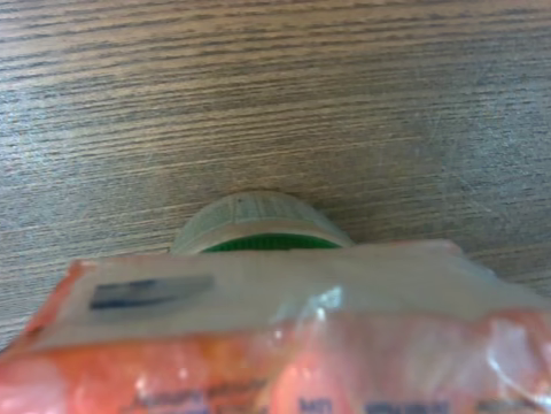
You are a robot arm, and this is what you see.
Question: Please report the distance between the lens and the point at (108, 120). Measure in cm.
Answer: 12.8 centimeters.

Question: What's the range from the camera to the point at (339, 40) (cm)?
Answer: 12.9 centimeters.

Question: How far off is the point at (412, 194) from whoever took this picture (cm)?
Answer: 14.3 centimeters.

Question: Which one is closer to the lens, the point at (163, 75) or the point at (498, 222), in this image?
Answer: The point at (163, 75).

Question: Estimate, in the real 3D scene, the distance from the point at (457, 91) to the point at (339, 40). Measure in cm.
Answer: 4.8 centimeters.

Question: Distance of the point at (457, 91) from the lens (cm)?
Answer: 13.6 centimeters.

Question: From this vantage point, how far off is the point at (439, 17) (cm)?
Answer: 13.1 centimeters.

